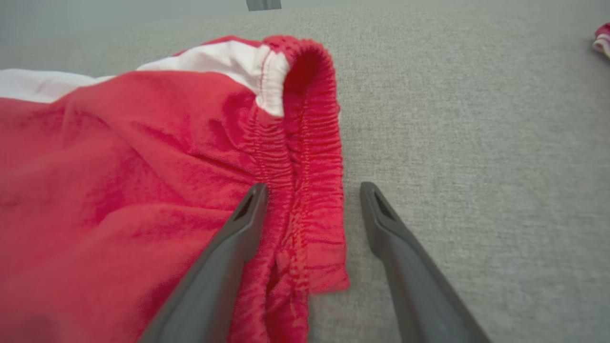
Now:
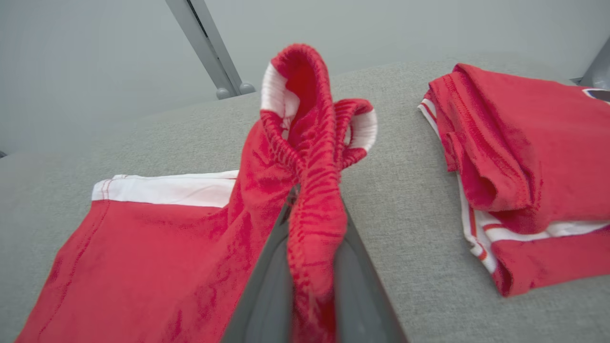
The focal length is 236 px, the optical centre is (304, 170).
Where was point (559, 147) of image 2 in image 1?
out of view
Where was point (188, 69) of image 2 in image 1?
out of view
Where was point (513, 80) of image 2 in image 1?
out of view
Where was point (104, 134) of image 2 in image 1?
[113, 26]
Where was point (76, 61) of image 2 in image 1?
out of view
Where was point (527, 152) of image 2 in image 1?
out of view
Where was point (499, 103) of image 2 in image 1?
out of view
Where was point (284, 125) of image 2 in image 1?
moved
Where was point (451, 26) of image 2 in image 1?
out of view
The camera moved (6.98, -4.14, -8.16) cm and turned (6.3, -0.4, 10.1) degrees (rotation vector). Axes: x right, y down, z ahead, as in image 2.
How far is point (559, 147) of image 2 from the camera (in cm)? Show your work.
In image 1: out of view, so can't triangulate
Estimated depth ≈ 14.9 cm
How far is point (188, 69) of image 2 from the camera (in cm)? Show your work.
In image 1: out of view, so can't triangulate
Estimated depth ≈ 60.8 cm
